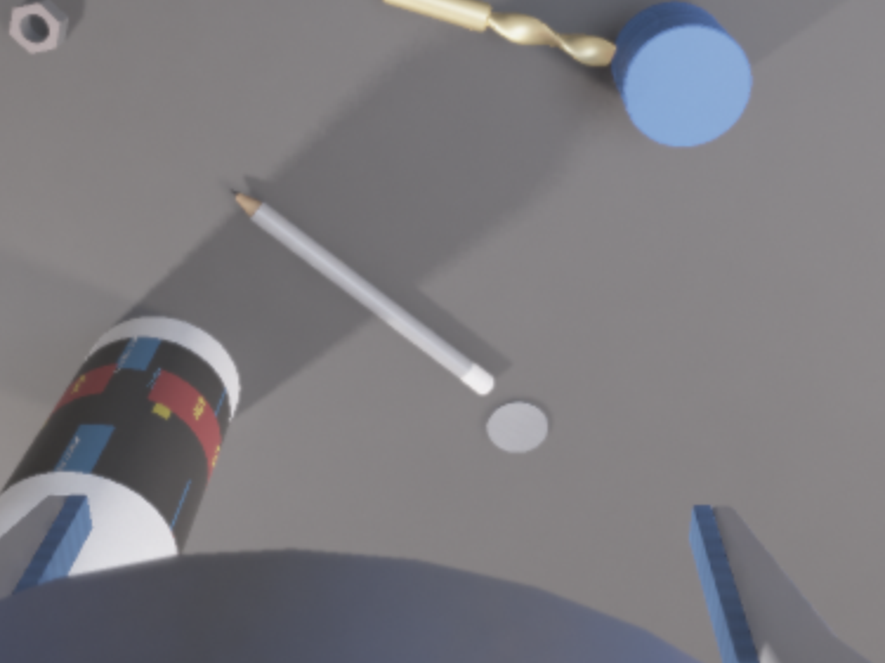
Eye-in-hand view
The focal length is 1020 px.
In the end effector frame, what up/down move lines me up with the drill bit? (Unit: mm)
5 mm up.
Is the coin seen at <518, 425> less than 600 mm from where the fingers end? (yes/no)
Yes.
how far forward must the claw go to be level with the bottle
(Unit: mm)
183 mm.
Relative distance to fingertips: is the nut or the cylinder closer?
The cylinder.
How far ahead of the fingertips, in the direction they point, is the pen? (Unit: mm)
253 mm.
